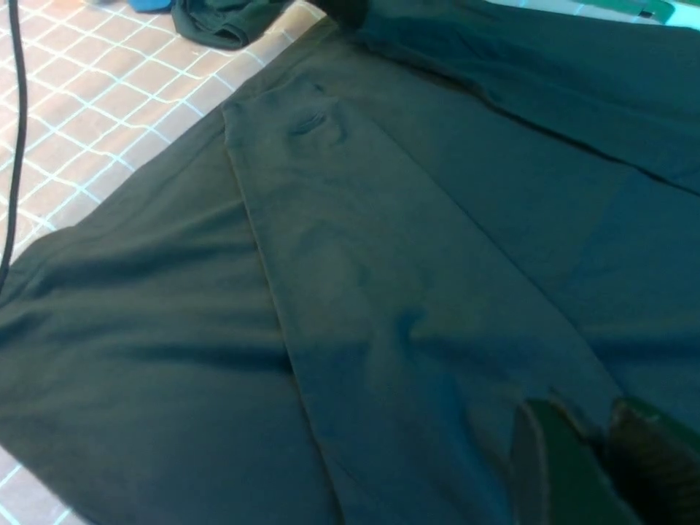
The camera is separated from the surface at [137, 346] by 43.6 centimetres.
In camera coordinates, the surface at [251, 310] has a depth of 45.0 centimetres.
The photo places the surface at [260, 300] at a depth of 45.4 centimetres.
